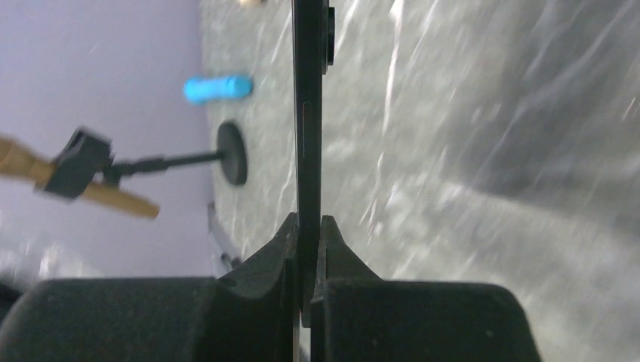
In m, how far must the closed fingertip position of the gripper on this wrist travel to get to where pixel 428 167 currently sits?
0.099

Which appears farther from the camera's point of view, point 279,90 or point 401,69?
point 279,90

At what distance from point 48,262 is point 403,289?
0.835 m

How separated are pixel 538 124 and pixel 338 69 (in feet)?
0.541

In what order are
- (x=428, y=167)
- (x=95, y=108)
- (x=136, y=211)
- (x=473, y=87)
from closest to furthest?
(x=473, y=87) → (x=428, y=167) → (x=136, y=211) → (x=95, y=108)

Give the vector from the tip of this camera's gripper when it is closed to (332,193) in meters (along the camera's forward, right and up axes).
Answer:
(0.166, 0.012, 0.005)

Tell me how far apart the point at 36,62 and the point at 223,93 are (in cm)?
34.0

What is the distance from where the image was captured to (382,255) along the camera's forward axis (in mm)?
268

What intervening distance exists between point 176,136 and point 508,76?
2.148 ft

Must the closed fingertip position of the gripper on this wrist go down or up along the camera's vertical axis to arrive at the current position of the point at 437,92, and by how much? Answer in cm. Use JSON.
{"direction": "up", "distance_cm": 7.1}

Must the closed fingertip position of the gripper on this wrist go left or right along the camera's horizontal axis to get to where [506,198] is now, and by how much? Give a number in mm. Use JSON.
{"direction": "right", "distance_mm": 101}

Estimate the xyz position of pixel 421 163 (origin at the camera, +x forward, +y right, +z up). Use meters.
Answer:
(0.217, 0.063, 0.011)

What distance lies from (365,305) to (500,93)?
0.168 m

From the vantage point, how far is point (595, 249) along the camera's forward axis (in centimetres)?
14.2

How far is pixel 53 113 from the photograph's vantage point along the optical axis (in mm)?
558

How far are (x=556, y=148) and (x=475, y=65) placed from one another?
5.9 cm

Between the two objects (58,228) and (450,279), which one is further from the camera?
(58,228)

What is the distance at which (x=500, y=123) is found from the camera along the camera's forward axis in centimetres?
16.8

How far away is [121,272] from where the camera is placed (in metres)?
0.724

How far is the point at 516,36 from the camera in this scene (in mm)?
155

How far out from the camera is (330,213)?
0.325 metres

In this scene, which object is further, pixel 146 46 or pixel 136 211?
pixel 146 46

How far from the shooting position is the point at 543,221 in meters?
0.159

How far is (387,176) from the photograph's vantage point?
246mm

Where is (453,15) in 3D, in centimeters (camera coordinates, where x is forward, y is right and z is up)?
(17.9, 7.1, 9.1)

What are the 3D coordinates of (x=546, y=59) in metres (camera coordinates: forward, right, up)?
(0.146, 0.099, 0.054)

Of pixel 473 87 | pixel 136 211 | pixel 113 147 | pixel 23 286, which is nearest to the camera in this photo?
pixel 473 87
